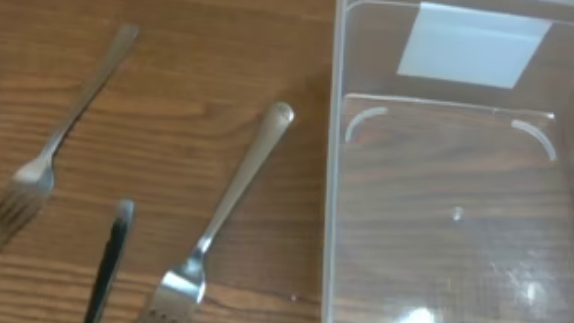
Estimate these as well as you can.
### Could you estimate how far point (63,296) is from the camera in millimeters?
340 mm or so.

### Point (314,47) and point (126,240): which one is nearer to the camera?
Going with point (126,240).

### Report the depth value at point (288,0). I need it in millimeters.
It's roughly 460 mm from the lens.

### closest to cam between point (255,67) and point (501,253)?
Point (501,253) is closer to the camera.

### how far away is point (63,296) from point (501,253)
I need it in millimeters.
That's roughly 260 mm.

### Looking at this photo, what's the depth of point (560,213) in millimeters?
382 mm, roughly.

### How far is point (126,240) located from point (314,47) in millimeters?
Close to 190 mm.

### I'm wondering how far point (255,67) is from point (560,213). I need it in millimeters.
Close to 229 mm.

